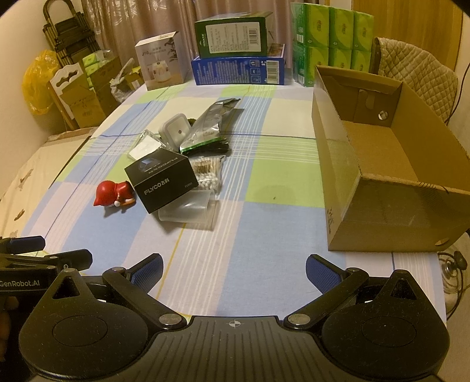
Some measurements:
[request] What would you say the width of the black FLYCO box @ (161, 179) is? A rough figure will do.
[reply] 8 cm.
